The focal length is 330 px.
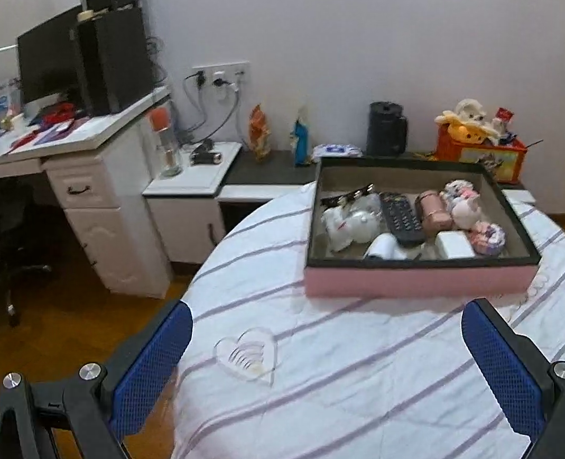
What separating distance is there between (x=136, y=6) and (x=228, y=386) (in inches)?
51.36

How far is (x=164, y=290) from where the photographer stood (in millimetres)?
1311

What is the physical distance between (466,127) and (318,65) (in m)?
0.597

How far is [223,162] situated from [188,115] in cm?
30.4

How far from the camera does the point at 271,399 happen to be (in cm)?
27.3

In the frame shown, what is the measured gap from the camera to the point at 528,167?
1.219 metres

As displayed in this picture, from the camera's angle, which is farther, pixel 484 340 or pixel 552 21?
pixel 552 21

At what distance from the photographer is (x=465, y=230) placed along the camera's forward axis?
396 millimetres

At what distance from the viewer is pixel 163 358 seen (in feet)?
0.298

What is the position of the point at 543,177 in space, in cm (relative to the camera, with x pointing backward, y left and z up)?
(-123.4, -129.6, 24.0)

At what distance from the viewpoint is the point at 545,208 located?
1337mm

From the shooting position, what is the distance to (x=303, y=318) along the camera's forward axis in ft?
1.127

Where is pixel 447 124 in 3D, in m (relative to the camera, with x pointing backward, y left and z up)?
(-1.049, -0.604, 0.388)

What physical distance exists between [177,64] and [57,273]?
123.8 cm

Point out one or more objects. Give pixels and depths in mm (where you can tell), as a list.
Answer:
- monitor (48,58)
- round table (385,367): 286 mm
- black remote (400,219): 407 mm
- pig doll (464,208): 378 mm
- copper cylinder (432,210): 405 mm

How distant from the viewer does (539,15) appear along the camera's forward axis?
78.4cm

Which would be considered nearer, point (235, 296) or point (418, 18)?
point (235, 296)

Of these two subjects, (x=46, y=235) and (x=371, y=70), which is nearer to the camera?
(x=371, y=70)
